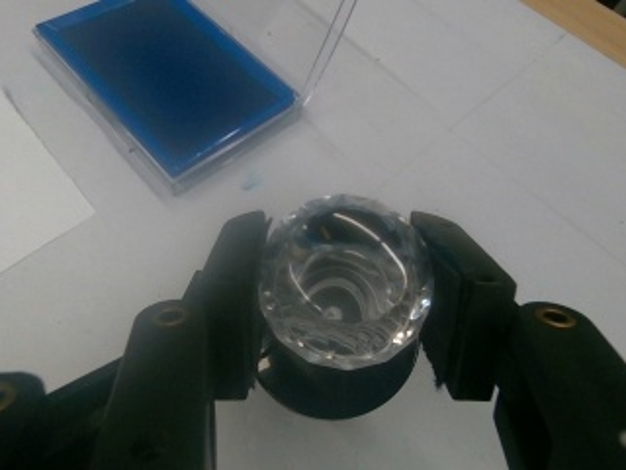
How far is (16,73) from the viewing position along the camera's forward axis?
239mm

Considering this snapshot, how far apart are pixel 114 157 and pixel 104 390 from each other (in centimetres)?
18.1

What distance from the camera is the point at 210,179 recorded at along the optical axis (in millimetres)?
221

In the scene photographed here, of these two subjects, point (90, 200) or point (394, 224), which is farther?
point (90, 200)

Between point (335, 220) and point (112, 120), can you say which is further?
point (112, 120)

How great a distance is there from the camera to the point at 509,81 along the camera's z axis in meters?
0.285

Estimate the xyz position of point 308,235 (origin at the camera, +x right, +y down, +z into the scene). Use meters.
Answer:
(-0.001, 0.000, 0.092)

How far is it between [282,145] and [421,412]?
0.493ft

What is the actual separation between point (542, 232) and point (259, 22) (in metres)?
0.219

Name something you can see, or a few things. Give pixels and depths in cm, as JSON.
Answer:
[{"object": "round stamp", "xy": [343, 284], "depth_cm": 9.1}]

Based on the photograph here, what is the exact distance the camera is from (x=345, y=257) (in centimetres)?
9.2

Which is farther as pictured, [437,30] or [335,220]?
[437,30]

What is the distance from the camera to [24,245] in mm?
192

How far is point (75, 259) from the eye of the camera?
0.629 ft

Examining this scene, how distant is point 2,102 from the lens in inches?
8.92

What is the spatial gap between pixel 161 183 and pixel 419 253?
165mm

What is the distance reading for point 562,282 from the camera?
218 mm

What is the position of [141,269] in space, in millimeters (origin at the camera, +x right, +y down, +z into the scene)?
(-79, 16, 194)
